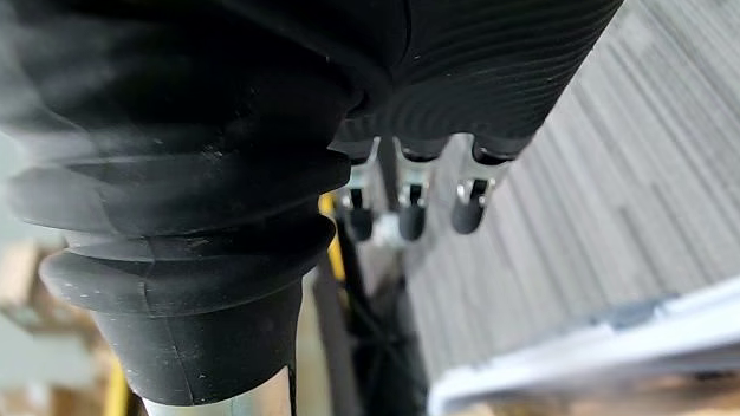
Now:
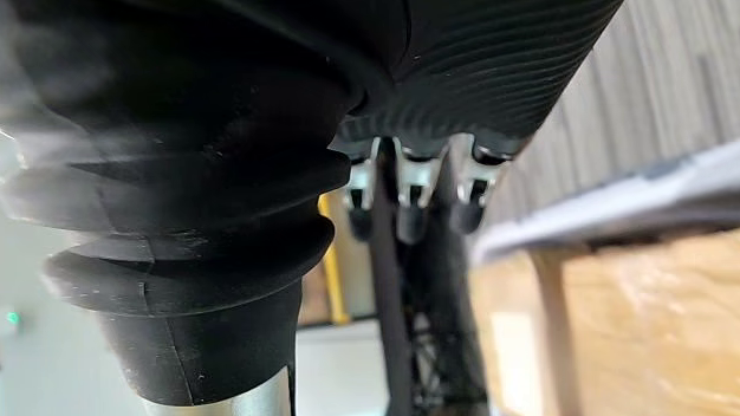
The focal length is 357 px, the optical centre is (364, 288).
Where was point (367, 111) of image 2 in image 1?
on the gripper
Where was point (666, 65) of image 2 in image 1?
[590, 216]
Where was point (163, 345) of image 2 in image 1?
on the gripper
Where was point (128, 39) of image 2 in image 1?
on the gripper
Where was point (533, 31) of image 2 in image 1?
on the gripper
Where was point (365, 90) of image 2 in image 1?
on the gripper
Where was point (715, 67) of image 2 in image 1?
[636, 216]
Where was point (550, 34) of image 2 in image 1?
on the gripper
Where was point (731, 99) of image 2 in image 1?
[658, 242]
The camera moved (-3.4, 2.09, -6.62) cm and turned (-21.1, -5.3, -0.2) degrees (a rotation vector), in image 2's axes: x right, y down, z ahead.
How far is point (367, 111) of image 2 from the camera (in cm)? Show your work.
Match in image 1: it moves with the camera, so can't triangulate
Estimated depth ~ 7.0 cm
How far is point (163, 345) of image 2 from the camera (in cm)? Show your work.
Match in image 1: it moves with the camera, so can't triangulate
Estimated depth ~ 6.5 cm
